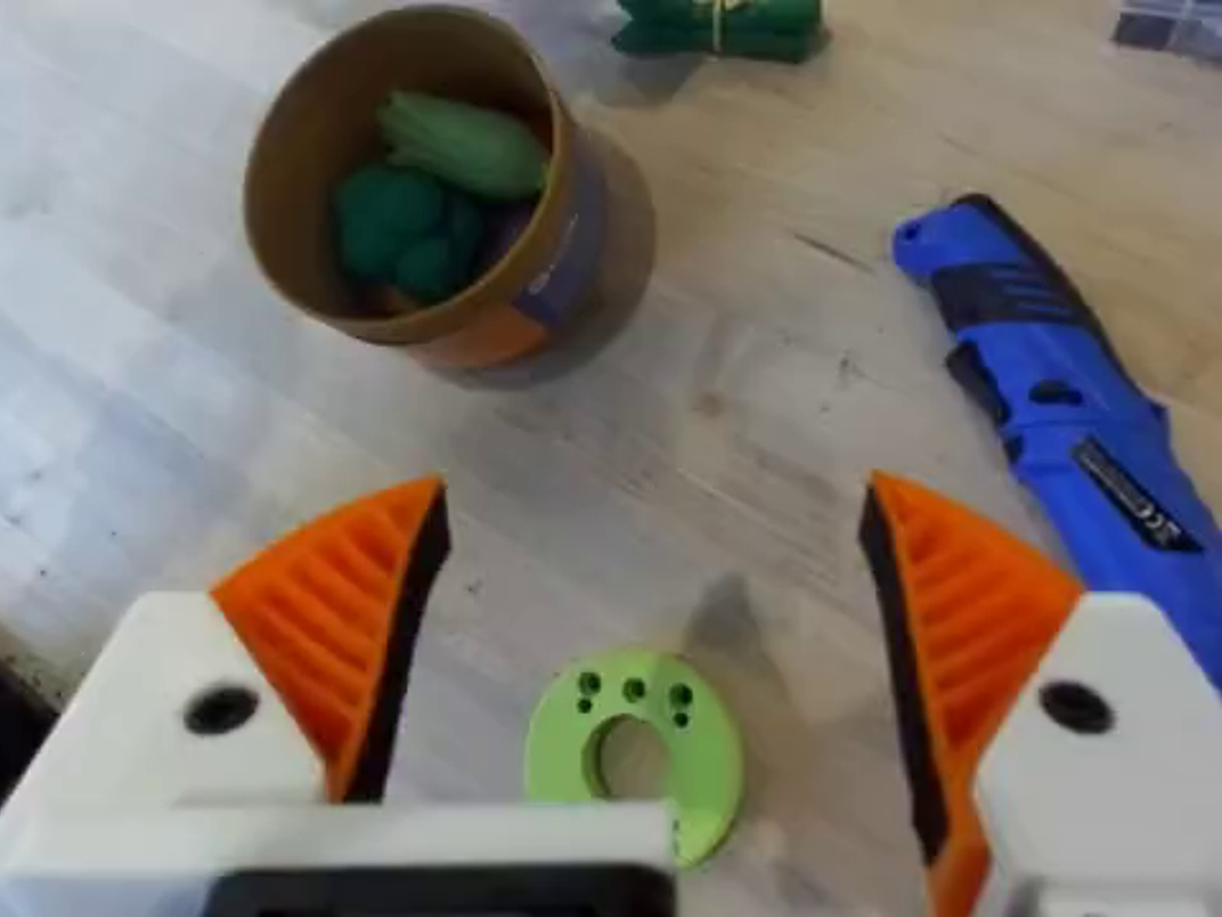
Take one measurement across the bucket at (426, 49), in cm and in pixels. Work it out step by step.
Actual size ≈ 14.8 cm
Edges: (265, 122), (602, 238)
Size in pixels = √((602 - 265)² + (238 - 122)²) = 356 px
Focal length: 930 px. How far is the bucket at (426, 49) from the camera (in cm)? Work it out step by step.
Distance = focal length · actual size / size in pixels = 930 · 14.8 / 356 = 38.7 cm
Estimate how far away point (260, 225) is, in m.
0.38
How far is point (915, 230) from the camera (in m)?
0.37
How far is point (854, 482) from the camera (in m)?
0.38
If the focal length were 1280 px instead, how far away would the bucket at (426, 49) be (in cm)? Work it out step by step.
Distance = focal length · actual size / size in pixels = 1280 · 14.8 / 356 = 53.2 cm
